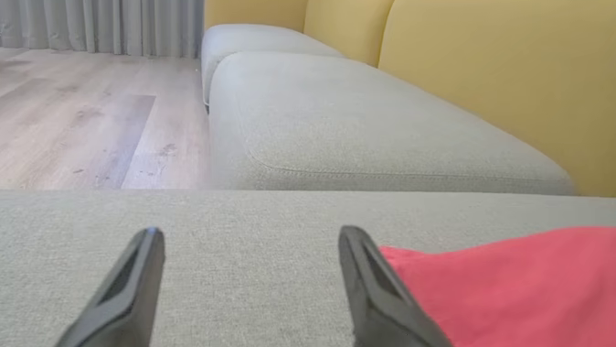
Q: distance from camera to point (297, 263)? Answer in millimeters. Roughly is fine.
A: Roughly 314 mm.
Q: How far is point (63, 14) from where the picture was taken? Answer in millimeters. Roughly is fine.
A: Roughly 3207 mm.
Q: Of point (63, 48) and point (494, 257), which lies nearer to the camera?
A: Point (494, 257).
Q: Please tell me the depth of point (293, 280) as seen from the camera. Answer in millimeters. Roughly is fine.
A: Roughly 295 mm.
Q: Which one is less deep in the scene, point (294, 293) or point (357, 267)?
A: Point (357, 267).
